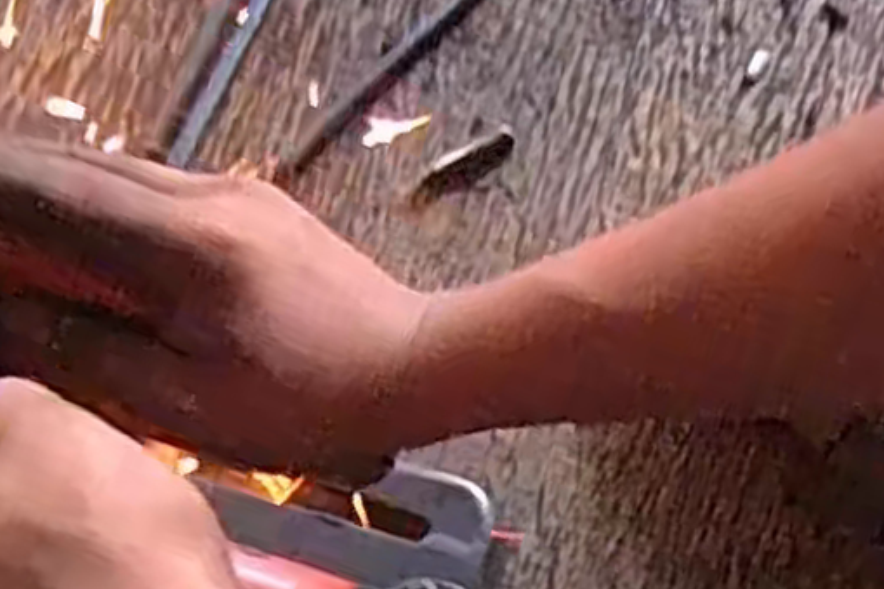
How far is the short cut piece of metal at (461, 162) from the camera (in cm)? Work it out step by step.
Edges: (408, 201), (515, 141)
Real size ≈ 7.4 cm
Apparent size = sqrt((515 - 408)^2 + (201 - 141)^2) = 123 px
Focal length ≈ 1250 px
Distance = focal length * real size / apparent size = 1250 * 7.4 / 123 = 75.2 cm
